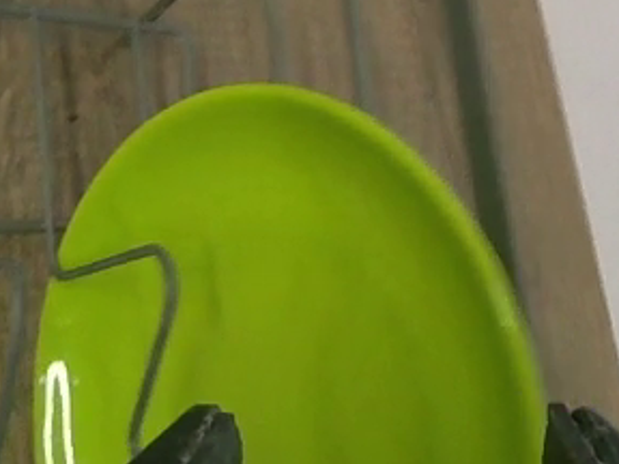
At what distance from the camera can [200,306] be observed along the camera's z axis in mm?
205

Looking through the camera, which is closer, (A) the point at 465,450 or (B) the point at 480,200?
(A) the point at 465,450

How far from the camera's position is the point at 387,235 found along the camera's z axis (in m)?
0.170

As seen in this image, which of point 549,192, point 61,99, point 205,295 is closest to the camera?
point 205,295

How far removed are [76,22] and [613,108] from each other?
25.2 centimetres

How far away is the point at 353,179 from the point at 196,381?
0.067 m

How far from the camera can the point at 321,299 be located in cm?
18.4

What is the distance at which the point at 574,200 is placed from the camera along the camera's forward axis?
40.1cm

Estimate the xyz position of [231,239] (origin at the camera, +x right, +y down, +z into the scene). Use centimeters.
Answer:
(-1.8, 0.1, 19.8)

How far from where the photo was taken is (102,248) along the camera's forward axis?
0.710ft

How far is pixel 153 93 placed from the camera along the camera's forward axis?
27.5cm

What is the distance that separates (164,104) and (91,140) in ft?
0.095

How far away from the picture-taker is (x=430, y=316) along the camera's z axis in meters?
0.163

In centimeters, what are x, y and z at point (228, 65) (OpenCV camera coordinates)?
(-2.8, -5.9, 29.4)

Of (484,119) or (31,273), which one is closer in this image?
(484,119)

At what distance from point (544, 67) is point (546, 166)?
0.052 m

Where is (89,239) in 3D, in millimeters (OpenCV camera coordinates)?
(-55, 1, 218)

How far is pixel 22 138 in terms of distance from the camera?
247 millimetres

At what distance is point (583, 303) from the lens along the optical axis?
1.283 feet

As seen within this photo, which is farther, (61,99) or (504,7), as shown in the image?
(504,7)

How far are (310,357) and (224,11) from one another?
15.5 cm

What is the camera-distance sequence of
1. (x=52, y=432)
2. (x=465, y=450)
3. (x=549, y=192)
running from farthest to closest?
(x=549, y=192) → (x=52, y=432) → (x=465, y=450)

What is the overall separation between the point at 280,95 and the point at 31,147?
104 millimetres
